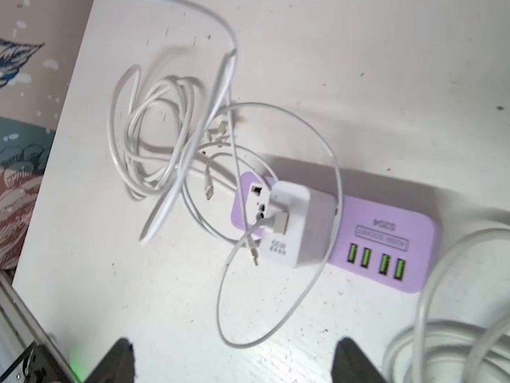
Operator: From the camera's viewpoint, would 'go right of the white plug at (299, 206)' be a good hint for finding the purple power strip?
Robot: yes
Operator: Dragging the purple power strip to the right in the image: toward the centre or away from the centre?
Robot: away from the centre
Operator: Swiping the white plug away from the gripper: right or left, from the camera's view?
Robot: right
